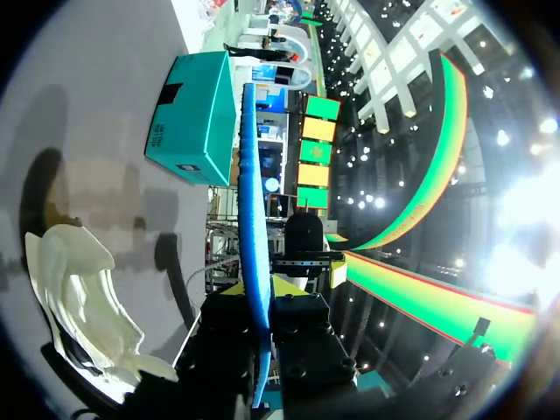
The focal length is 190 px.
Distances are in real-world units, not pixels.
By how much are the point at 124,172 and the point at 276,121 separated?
23.967 feet

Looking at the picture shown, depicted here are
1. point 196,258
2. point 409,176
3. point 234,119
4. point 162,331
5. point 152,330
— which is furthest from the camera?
point 409,176

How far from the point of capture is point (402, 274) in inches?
148.52

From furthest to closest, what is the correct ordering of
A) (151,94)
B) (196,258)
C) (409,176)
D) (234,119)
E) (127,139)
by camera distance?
(409,176) > (196,258) > (234,119) > (151,94) > (127,139)

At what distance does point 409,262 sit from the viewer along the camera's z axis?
4.168 m

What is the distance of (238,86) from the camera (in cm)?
455.9

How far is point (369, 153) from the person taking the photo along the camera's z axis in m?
5.764

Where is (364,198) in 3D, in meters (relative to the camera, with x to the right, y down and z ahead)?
(3.236, -0.354, 5.957)

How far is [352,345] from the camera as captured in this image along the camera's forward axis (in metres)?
5.117

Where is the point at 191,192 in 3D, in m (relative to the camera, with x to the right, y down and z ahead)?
(-0.307, -0.061, 0.655)

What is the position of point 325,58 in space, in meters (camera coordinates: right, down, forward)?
(2.359, -6.728, 6.020)

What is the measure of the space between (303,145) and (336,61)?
458.8 cm

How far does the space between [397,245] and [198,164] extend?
20.052 ft

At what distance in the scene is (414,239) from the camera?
13.642 feet

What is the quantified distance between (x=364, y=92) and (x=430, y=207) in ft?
17.009

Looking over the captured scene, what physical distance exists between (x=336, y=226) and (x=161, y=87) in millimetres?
7829

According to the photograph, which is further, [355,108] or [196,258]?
[355,108]

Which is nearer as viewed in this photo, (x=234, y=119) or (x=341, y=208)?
(x=234, y=119)

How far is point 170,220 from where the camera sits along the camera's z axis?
1.574 ft

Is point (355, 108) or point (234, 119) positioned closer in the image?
point (234, 119)

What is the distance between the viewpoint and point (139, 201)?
0.316 metres

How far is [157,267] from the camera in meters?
0.397

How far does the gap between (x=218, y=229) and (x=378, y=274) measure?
484.8 cm
